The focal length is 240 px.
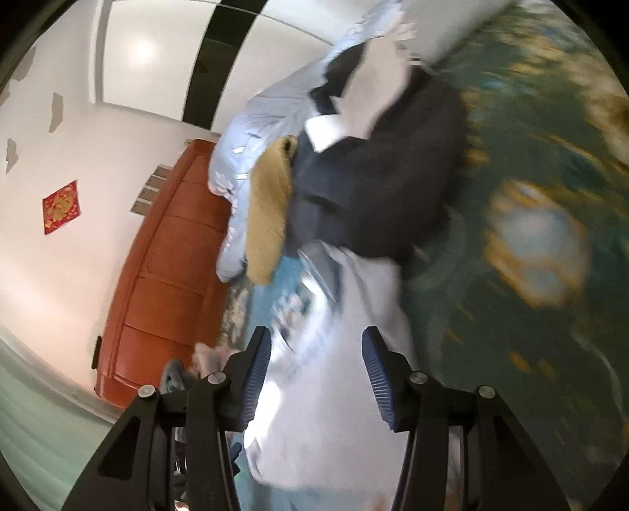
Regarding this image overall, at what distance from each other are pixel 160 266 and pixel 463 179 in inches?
51.15

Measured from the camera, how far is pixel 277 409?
0.322m

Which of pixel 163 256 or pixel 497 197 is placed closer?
pixel 497 197

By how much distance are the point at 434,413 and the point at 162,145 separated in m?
2.054

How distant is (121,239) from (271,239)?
1232 millimetres

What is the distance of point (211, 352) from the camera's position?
1.936 ft

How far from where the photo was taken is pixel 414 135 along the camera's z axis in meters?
0.201

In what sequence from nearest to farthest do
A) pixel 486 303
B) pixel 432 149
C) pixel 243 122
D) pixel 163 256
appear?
1. pixel 486 303
2. pixel 432 149
3. pixel 243 122
4. pixel 163 256

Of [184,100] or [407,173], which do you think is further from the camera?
[184,100]

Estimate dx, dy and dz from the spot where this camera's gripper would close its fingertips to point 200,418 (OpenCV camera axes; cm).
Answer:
(-3.5, 0.8, -7.3)

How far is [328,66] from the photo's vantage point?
311 millimetres

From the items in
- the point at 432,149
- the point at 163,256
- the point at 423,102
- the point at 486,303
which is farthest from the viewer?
the point at 163,256

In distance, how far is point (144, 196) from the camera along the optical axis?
1.248 metres

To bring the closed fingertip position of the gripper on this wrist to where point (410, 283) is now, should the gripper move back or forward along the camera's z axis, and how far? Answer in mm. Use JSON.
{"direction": "forward", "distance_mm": 66}

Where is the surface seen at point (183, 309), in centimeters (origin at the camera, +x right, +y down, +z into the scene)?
(-65.2, 19.6, 107.1)

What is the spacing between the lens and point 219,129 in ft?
5.246

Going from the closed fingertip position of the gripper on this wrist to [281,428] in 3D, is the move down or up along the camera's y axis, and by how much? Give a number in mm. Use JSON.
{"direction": "down", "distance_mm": 189}

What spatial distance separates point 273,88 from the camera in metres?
0.841

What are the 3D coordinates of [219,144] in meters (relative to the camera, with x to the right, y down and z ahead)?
(-0.463, -0.616, 1.001)

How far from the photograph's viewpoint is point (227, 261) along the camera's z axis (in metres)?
0.969

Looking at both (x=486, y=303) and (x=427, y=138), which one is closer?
(x=486, y=303)

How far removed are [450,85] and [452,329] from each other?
26.2 centimetres

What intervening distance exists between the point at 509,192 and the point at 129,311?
136.0cm

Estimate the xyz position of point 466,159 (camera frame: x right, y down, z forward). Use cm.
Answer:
(13.4, -9.8, 16.4)

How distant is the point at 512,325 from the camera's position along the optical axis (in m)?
0.103

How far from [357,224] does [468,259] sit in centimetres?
10.3

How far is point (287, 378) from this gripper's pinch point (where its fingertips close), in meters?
0.238
